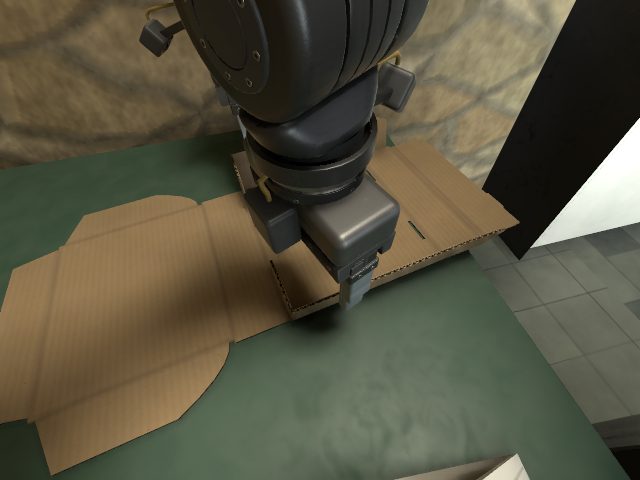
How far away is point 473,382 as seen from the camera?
293 mm

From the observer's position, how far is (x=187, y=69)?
1.767 ft

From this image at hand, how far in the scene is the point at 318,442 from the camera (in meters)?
0.267

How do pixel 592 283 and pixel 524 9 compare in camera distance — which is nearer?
pixel 524 9

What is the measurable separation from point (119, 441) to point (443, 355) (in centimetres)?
32.2

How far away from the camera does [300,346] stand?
32.2 cm

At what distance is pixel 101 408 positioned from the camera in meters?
0.290

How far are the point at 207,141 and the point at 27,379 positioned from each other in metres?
0.443

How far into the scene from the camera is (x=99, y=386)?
0.303 meters

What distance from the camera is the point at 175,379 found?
0.996 ft

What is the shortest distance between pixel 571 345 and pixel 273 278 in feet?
4.021

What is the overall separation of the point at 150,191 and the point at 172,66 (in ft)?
0.763

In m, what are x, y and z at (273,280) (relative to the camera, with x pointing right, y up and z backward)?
(-0.059, -0.051, -0.373)

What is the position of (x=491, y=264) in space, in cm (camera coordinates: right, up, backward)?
(74.6, -10.7, -128.9)

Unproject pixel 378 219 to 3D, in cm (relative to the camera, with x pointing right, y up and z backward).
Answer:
(3.2, 1.1, -16.1)

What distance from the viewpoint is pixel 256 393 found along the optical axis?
29.5 cm

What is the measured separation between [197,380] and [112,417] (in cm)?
8.1

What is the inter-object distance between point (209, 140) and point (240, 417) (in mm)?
495

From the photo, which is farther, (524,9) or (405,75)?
(524,9)

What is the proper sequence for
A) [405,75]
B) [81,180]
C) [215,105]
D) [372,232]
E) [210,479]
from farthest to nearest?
[215,105] → [81,180] → [210,479] → [405,75] → [372,232]

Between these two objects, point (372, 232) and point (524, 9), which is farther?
point (524, 9)

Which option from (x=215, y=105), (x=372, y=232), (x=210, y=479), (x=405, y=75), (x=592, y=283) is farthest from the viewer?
(x=592, y=283)

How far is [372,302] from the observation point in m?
0.351
